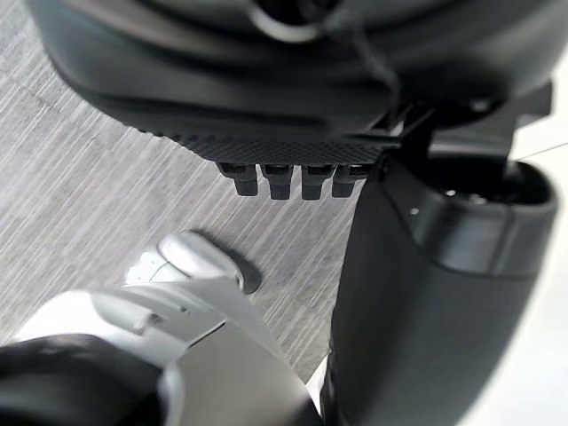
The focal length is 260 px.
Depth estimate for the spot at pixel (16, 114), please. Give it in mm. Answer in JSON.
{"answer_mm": 570}

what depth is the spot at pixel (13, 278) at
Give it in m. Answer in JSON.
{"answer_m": 0.568}

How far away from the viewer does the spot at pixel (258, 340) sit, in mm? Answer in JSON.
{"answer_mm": 103}

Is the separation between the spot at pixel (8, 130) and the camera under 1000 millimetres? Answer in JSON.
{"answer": true}

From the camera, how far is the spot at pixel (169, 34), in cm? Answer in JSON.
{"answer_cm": 4.0}

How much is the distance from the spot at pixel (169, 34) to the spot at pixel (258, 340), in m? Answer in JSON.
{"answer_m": 0.097}

